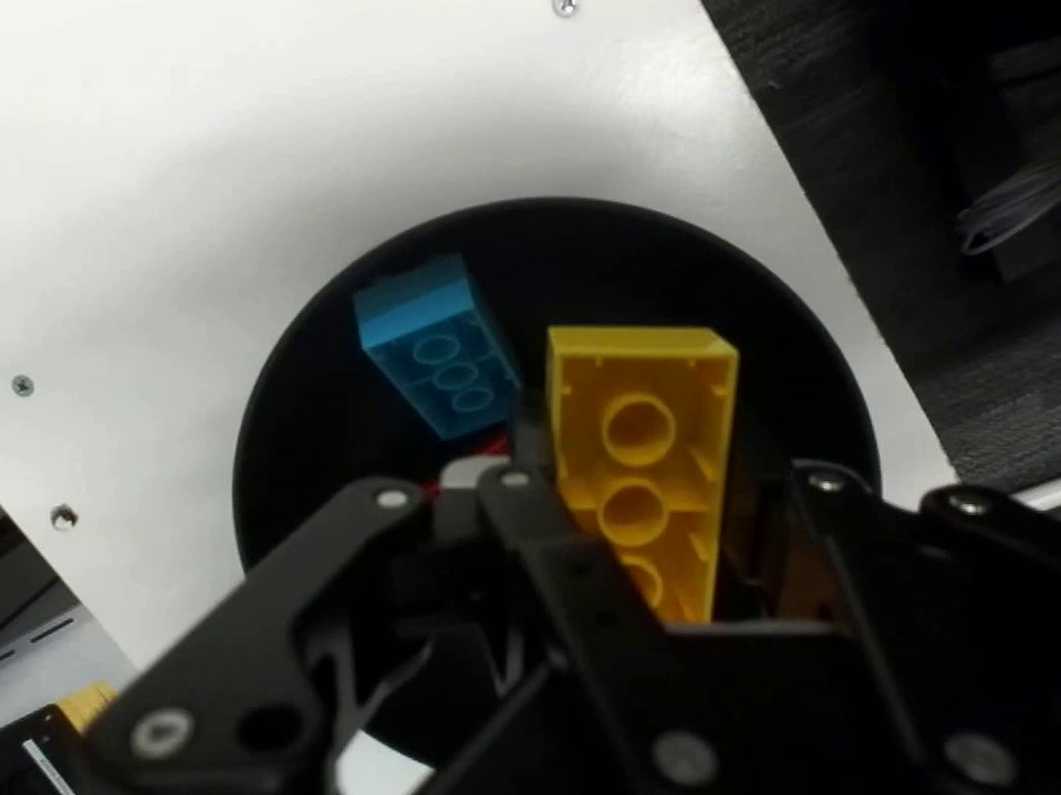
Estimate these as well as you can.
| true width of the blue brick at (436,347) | 3cm |
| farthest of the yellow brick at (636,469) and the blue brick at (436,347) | the blue brick |
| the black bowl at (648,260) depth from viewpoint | 21cm |
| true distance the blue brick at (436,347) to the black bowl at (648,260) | 6cm |
